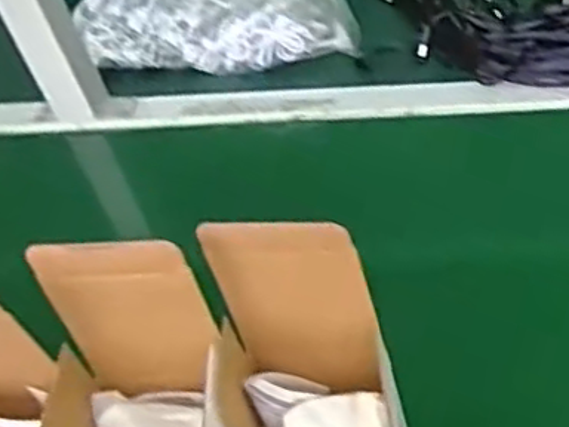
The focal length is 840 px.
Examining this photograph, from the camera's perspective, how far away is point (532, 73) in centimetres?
81.8

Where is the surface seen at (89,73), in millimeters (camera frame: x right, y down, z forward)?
(-178, -132, 926)

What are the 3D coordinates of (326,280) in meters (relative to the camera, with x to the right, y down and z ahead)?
(0.017, 0.026, 0.327)

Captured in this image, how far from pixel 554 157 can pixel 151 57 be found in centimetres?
49.9

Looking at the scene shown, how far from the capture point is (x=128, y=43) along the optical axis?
3.270 feet

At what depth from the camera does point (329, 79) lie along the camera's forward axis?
0.952 m

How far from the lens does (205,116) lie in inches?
36.62

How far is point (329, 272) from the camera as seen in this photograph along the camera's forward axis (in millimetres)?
325

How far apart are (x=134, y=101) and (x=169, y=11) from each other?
10.4cm

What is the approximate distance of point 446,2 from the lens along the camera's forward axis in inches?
38.99

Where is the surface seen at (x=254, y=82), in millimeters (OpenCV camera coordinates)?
(-26, -142, 995)

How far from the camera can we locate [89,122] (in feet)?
3.124

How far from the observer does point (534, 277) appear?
649 millimetres

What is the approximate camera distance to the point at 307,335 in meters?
0.343
